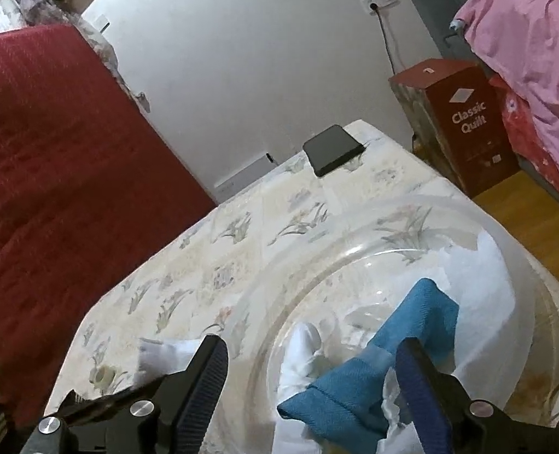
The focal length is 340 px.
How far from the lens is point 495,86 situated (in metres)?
1.03

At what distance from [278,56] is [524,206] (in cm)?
134.8

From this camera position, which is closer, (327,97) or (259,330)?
(259,330)

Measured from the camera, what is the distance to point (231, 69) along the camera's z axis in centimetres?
164.4

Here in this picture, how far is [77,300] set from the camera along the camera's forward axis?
0.92 meters

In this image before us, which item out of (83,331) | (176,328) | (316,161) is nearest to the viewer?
(176,328)

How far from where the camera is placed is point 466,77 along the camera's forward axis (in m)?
1.05

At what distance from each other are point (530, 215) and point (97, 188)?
1677mm

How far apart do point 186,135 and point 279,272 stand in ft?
5.65

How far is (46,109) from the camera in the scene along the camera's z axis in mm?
1115

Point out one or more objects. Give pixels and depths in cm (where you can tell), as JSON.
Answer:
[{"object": "held white cloth", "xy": [166, 353]}, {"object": "bowl", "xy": [522, 302], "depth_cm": 12.8}, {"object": "blue sock", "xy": [364, 376], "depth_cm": 14.6}]

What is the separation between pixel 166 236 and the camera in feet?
4.87

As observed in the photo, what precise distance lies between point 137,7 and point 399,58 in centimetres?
146.1

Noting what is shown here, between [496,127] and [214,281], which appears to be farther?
[496,127]

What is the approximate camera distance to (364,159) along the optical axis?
424mm

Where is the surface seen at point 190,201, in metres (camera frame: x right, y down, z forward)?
(-0.491, -0.143, 1.805)

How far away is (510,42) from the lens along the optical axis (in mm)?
776

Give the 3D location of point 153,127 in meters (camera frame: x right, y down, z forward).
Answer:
(-0.752, -0.596, 1.852)
